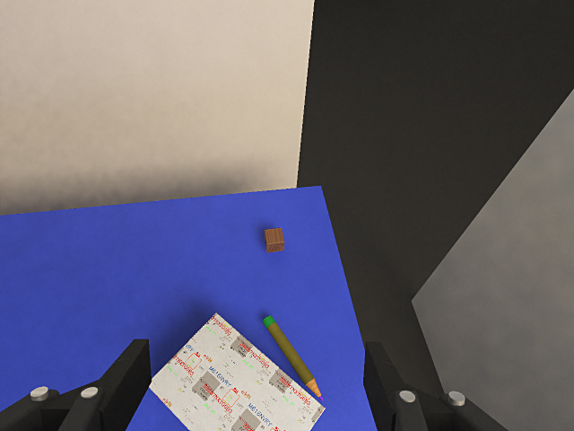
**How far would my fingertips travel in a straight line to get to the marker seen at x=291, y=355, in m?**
roughly 0.311 m

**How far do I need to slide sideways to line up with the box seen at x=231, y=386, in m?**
0.043 m left, more or less.

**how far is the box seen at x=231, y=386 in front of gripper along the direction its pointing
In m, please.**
Estimated 0.200 m.

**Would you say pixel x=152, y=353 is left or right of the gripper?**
Confirmed: left.

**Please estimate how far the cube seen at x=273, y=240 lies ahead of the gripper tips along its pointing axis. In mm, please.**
367 mm in the pointing direction.

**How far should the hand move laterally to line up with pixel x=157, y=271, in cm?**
Something like 16.2 cm left.

